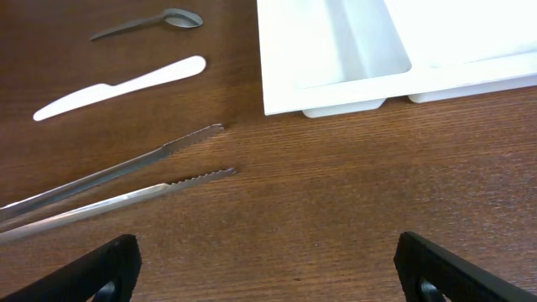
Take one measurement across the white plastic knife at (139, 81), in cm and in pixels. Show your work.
Physical span ~ 17.5 cm
Endpoints: (36, 111), (206, 62)
Span in the image = sqrt((206 - 36)**2 + (111 - 62)**2) = 177 px
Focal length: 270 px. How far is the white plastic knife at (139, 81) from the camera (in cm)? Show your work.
Distance = focal length * physical span / span in the image = 270 * 17.5 / 177 = 26.7 cm
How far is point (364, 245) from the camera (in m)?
0.16
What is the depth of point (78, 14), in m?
0.34
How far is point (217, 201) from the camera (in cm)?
19.2
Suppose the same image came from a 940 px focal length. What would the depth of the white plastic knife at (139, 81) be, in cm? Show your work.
Distance = focal length * physical span / span in the image = 940 * 17.5 / 177 = 92.9 cm
